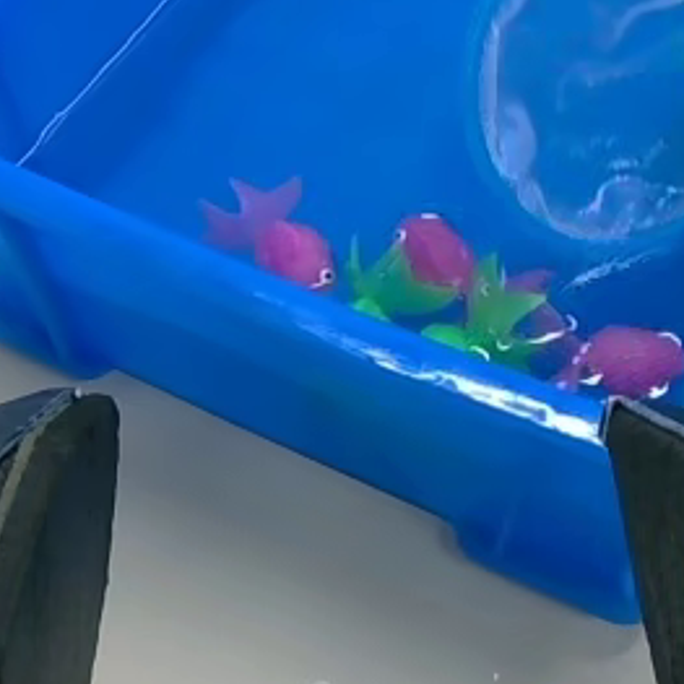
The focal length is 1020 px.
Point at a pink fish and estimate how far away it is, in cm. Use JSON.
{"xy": [630, 362], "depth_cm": 23.6}
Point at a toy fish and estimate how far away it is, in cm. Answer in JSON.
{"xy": [289, 248], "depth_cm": 24.9}
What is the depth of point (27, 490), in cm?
7.0
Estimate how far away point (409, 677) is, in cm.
21.2
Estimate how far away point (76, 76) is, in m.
0.264
